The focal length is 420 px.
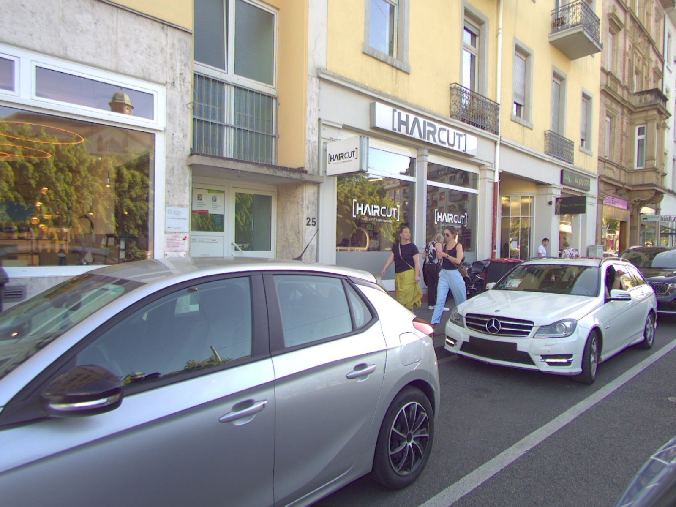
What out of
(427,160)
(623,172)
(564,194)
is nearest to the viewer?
(427,160)

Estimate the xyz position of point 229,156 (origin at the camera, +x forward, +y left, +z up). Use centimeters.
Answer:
(639, 168, 143)

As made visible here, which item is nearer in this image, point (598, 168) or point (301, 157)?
point (301, 157)

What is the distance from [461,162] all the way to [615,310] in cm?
676

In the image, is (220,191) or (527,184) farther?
(527,184)

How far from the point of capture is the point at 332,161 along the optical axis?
25.9 ft

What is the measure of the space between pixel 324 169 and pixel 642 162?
22.3m

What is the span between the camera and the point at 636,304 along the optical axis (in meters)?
6.11

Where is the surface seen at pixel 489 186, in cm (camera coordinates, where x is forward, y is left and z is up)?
(1215, -433, 185)

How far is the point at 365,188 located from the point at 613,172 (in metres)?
12.2

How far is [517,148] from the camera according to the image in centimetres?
1321

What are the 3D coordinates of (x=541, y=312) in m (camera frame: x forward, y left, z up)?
(4.98, -2.37, -0.66)

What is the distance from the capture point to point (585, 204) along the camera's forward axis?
705 inches

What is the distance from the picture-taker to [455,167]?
11377 millimetres

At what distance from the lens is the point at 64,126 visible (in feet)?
19.4

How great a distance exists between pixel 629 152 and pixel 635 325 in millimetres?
19381

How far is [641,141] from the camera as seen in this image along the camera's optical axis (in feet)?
75.0

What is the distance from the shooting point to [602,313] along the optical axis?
17.2 ft

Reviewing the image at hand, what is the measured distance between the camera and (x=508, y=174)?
51.1 feet

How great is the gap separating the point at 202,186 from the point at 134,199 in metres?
1.22

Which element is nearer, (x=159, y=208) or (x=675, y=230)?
(x=159, y=208)

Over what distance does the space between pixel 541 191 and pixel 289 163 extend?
11.4m

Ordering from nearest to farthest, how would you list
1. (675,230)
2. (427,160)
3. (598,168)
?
(427,160) < (598,168) < (675,230)
